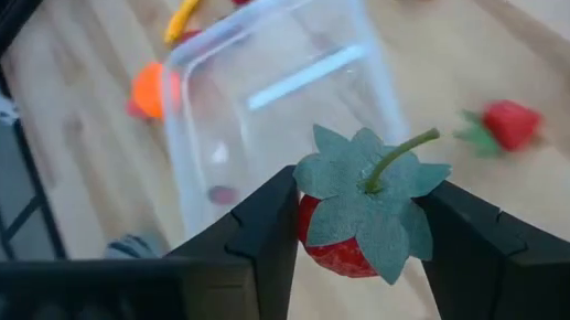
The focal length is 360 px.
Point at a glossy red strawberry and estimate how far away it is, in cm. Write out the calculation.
Position in the image: (512, 121)
Edge pixels: (484, 112), (533, 137)
Size in the image = sqrt((533 - 484)^2 + (137 - 112)^2) = 55 px
True size: about 3.4 cm
Distance from the camera = focal length * true size / size in the image = 360 * 3.4 / 55 = 22.3 cm
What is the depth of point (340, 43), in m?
0.294
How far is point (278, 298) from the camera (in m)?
0.073
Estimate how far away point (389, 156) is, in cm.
9.2
